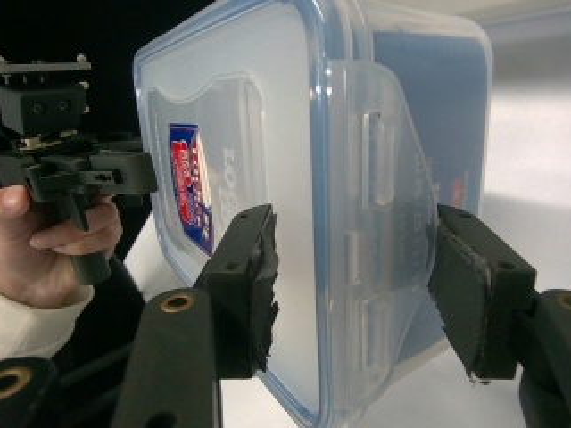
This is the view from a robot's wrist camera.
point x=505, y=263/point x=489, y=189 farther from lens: Point x=489, y=189.
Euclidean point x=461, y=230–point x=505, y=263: 1.5 cm.
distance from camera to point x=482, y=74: 10.5 cm.
